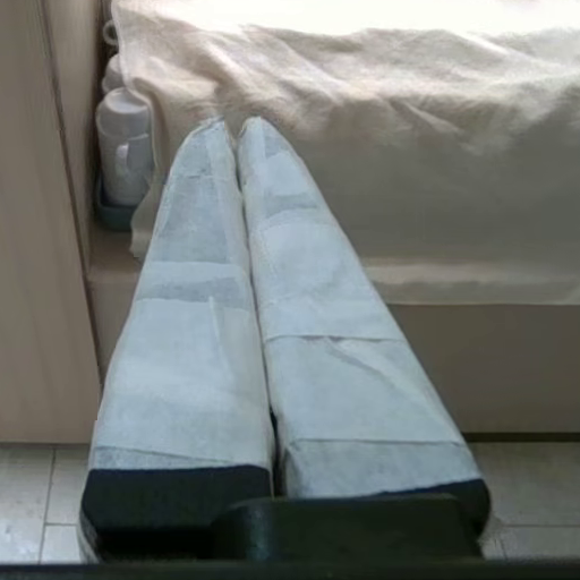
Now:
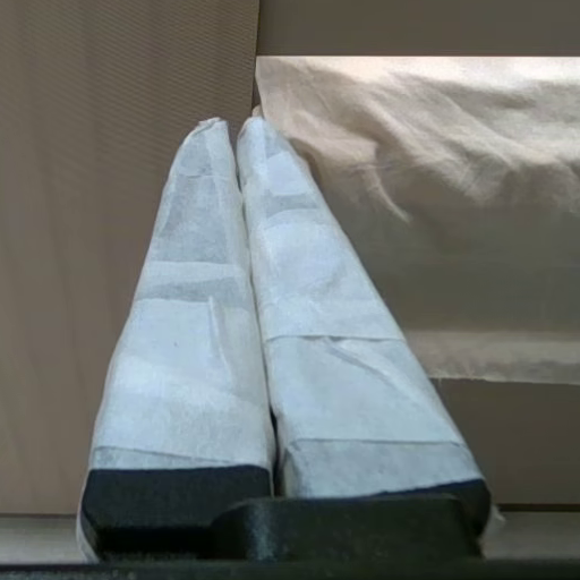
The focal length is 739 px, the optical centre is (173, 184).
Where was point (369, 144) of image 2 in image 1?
[210, 84]
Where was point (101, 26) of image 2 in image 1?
out of view
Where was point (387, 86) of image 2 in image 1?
[228, 33]
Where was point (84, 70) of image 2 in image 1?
out of view
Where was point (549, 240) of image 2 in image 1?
[375, 171]
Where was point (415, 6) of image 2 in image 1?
out of view
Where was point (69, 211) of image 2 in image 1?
out of view
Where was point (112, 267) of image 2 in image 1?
out of view
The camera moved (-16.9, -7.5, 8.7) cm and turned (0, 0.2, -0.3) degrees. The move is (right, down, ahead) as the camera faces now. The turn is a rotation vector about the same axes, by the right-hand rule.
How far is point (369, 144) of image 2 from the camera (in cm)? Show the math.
In image 1: (210, 84)
Lens distortion: small
Without the rotation = (210, 84) rotated by (0, -0.2, 0.3) degrees = (208, 84)
Parallax in x = 208 − 369 = -161 px
Pixels from centre = 208 − 173 = 35 px
Depth = (focal length × move right − pixels from centre × move ahead) / parallax = (739 × (-16.9) − 35 × 8.7) / (-161) = (-12489.1 − 304.5) / (-161) = -12793.6 / (-161) = 79.5 cm
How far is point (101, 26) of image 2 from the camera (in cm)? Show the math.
In image 1: out of view, so can't triangulate
Depth ≈ 49.6 cm
